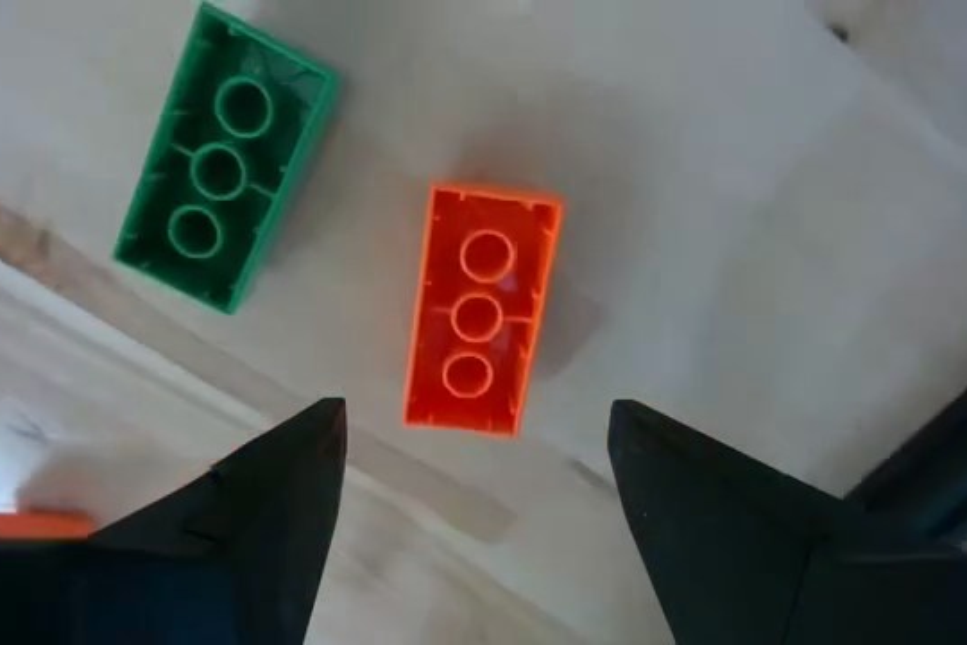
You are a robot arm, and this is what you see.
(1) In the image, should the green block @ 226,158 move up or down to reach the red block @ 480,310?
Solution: down
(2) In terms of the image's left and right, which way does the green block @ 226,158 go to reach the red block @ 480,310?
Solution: right
